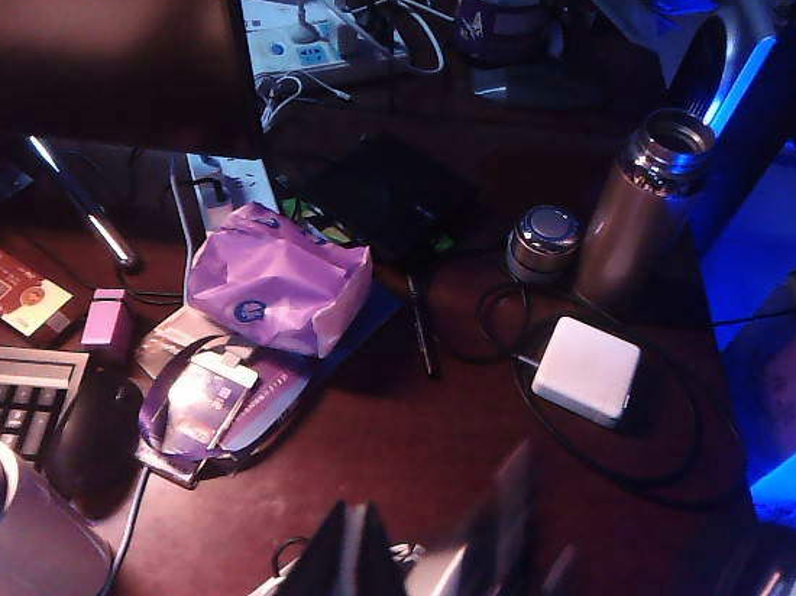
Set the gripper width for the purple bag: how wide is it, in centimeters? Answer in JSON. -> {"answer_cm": 14.6}
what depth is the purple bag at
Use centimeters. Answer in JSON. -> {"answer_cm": 55.2}
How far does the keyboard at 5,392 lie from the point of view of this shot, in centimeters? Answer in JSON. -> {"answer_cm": 53.3}
